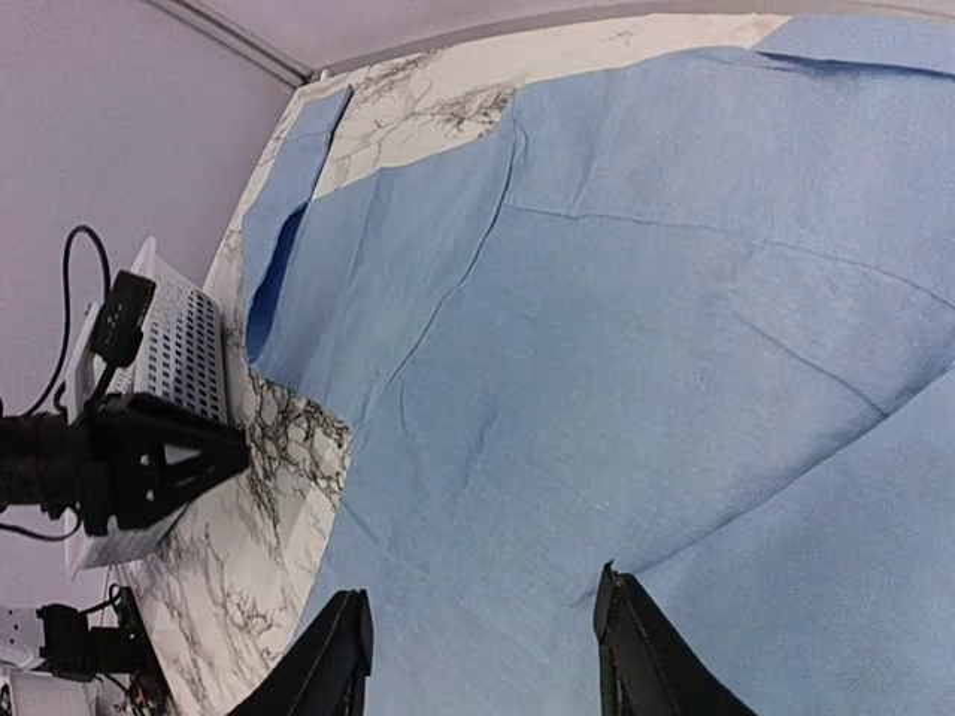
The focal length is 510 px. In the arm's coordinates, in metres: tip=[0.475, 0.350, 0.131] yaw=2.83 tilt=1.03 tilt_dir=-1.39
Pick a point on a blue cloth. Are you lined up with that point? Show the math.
Blue cloth: pixel (637, 328)
Spot straight below the gripper: (654, 576)
Gap right in the picture ≈ 0.005 m, after correcting for the viewing angle (in raw pixels, the point is left of the landing spot)
Gap up in the picture ≈ 0.104 m
Picture right, in the arm's axes = (cos(yaw), sin(yaw)) = (cos(2.83), sin(2.83)) = (-0.952, 0.307)
Picture up, in the arm's axes = (-sin(yaw), cos(yaw)) = (-0.307, -0.952)
Move = gap right * picture right + gap up * picture up = 0.005 * (-0.952, 0.307) + 0.104 * (-0.307, -0.952) = (-0.037, -0.097) m
Target = tip + move = (0.475, 0.350) + (-0.037, -0.097) = (0.438, 0.253) m
Distance to move = sqrt((-0.037)^2 + (-0.097)^2) = 0.104 m
Lined up (within 0.02 m)? 0.104 >= 0.02, so no
